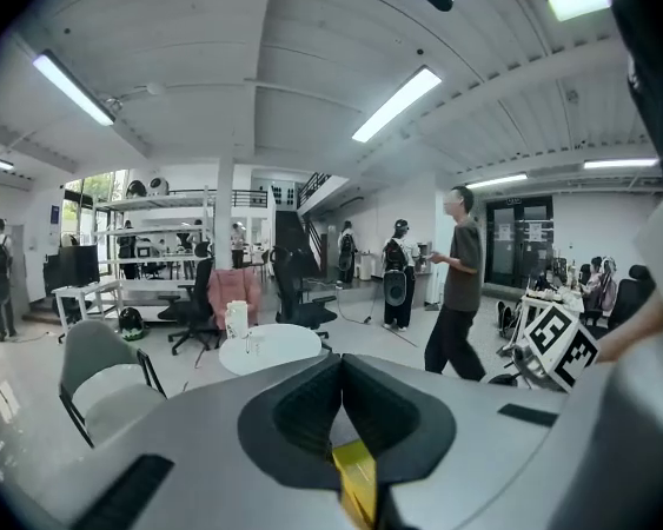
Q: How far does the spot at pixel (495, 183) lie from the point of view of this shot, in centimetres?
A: It's about 223.9 centimetres away.
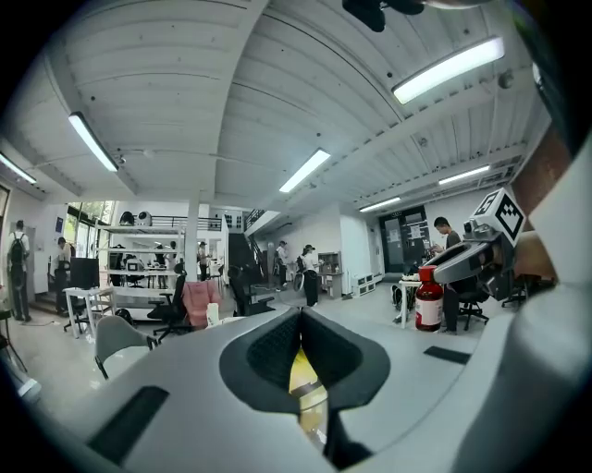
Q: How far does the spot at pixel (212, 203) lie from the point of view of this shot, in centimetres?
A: It's about 299.9 centimetres away.
